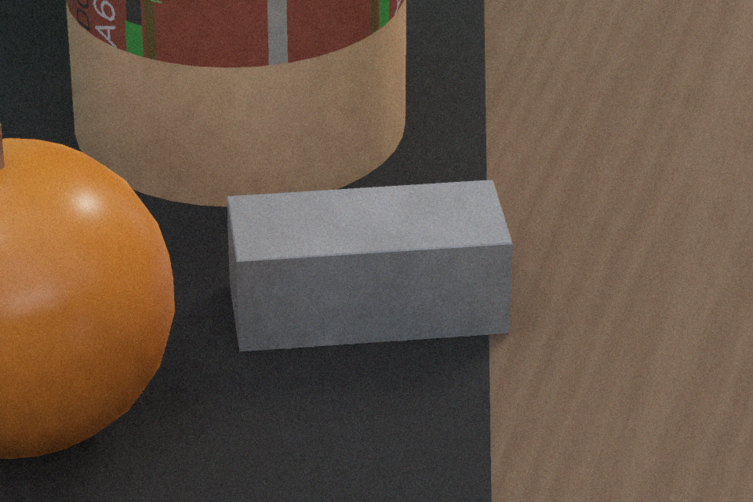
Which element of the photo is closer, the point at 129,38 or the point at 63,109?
the point at 129,38

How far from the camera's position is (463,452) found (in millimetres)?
604

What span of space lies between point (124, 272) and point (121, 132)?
124 mm

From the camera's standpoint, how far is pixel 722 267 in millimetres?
670

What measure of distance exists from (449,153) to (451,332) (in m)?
0.087

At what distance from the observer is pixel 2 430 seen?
57.4 cm

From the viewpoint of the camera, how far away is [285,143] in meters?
0.685

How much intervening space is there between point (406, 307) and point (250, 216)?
0.042 metres

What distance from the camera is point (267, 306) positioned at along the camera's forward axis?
63.1cm

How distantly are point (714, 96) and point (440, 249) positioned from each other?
143 millimetres

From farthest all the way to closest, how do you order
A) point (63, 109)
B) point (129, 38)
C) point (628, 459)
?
1. point (63, 109)
2. point (129, 38)
3. point (628, 459)

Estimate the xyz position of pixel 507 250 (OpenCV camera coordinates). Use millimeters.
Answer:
(30, 0, 631)

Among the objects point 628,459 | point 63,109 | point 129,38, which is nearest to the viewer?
point 628,459

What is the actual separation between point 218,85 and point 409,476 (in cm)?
12.7

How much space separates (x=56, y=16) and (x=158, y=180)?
10.7 centimetres

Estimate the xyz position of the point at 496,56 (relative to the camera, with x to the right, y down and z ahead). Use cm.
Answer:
(3.3, -5.4, 76.2)

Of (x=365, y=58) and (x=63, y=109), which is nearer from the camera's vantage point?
(x=365, y=58)

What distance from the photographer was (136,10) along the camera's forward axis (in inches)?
26.36

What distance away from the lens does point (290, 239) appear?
63.1 cm

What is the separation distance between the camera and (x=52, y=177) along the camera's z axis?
1.897ft

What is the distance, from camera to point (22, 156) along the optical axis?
0.583 m

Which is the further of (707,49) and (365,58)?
(707,49)

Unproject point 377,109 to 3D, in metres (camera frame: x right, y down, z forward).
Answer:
(0.000, -0.036, 0.700)
